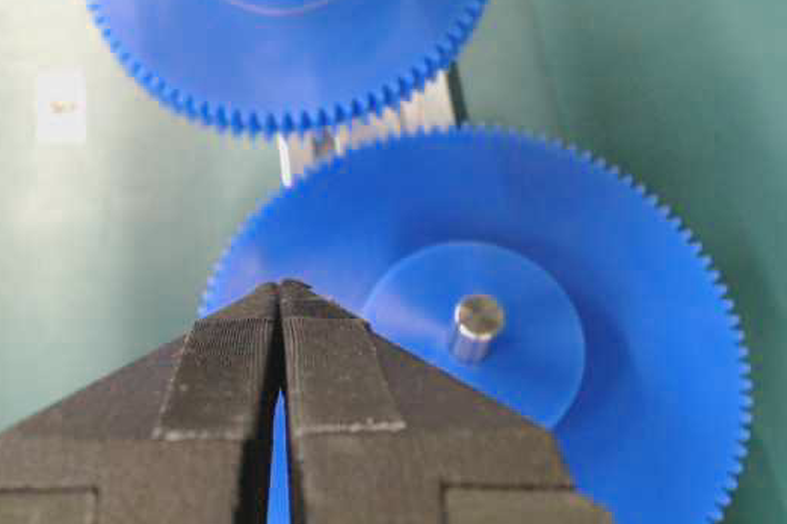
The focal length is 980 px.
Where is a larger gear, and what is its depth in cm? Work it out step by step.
Position in the image: (636, 408)
Endpoints: (302, 175), (743, 456)
Apparent span = sqrt((743 - 302)^2 + (456 - 175)^2) = 523 px
True span: about 14.5 cm
Depth = focal length * true span / apparent span = 980 * 14.5 / 523 = 27.2 cm
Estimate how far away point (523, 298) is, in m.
0.267
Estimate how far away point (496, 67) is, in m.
0.375
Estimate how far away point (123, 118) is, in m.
0.373
